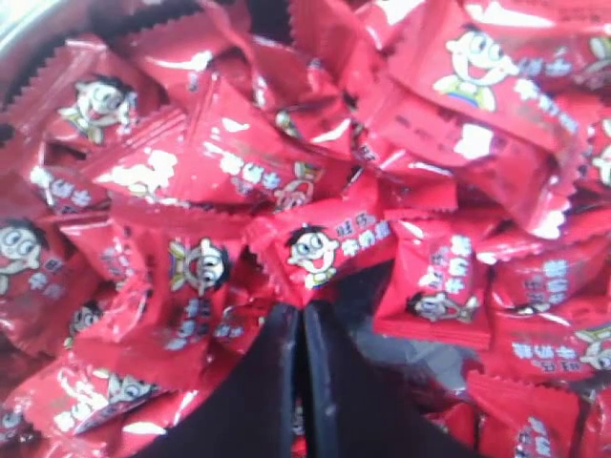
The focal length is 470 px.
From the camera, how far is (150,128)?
0.109m

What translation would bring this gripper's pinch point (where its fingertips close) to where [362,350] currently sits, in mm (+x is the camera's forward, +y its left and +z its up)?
(11, -17, -8)

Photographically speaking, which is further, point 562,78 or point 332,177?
point 332,177

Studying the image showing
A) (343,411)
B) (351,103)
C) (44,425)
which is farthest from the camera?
(44,425)

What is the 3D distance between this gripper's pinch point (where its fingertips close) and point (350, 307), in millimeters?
17

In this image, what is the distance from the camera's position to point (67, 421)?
0.375 feet

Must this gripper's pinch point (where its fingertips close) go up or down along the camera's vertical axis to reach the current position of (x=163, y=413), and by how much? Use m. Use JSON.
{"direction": "down", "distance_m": 0.021}

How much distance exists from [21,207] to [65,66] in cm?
3.5

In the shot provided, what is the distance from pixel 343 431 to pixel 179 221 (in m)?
0.061

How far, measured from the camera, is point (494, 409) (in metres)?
0.121

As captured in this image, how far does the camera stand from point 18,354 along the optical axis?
129 mm

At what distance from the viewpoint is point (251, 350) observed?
9.0 centimetres

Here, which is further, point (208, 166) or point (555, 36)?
point (208, 166)

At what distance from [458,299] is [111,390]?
85 mm

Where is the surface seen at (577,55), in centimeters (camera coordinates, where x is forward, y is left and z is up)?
(8.4, -4.8, 2.7)

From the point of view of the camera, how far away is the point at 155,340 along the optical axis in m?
0.107

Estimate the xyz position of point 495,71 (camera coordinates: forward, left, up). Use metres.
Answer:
(0.086, -0.035, 0.025)

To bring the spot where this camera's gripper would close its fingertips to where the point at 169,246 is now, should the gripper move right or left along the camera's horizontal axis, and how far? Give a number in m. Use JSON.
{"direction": "left", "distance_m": 0.030}

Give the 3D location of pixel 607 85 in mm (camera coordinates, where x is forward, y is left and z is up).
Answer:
(91, -58, 24)

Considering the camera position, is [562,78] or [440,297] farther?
[440,297]

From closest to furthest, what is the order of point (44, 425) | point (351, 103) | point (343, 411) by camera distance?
point (343, 411)
point (351, 103)
point (44, 425)

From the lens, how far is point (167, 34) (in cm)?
10.3

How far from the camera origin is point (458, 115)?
0.086 meters

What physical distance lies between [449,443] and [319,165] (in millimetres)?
66

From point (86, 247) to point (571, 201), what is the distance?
0.107 metres

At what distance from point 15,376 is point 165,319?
55 mm

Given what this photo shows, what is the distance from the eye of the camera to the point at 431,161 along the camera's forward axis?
8.9 centimetres
